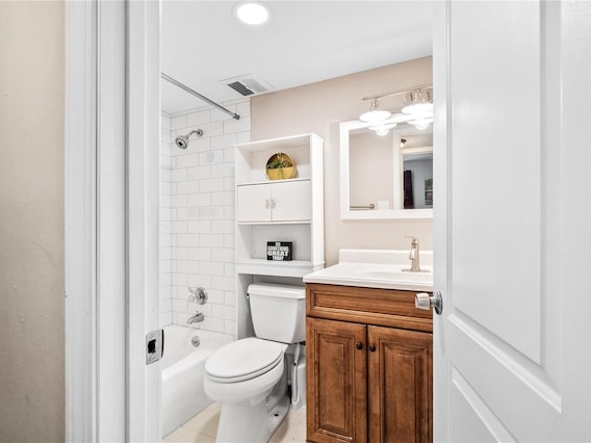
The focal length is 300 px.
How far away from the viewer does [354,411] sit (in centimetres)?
146

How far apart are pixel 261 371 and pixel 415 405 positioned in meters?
0.75

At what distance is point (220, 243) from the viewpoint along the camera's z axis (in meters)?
2.53

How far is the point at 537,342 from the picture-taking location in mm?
441

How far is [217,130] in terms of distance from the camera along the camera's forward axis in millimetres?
2546

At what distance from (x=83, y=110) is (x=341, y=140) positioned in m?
1.79

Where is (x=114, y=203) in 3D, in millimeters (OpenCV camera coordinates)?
(-297, -30, 509)

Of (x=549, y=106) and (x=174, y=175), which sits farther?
(x=174, y=175)

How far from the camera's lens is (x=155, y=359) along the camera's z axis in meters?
0.57

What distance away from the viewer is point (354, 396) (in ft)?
4.81

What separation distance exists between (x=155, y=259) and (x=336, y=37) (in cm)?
163

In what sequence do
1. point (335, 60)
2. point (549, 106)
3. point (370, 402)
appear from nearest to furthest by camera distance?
point (549, 106)
point (370, 402)
point (335, 60)

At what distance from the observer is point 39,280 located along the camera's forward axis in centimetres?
57

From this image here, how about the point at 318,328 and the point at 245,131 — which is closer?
the point at 318,328

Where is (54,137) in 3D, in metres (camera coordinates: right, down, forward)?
(-0.42, -0.15, 0.54)

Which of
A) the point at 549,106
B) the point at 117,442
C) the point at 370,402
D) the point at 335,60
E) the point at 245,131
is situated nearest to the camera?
the point at 549,106

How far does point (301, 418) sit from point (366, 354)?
0.77 m

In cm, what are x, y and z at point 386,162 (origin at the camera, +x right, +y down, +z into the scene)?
(61, -39, 202)

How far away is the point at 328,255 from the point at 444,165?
1447mm

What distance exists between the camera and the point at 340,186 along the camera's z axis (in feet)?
6.91

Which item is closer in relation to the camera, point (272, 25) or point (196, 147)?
point (272, 25)

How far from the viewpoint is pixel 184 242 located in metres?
2.71

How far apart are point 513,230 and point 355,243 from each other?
1596 millimetres
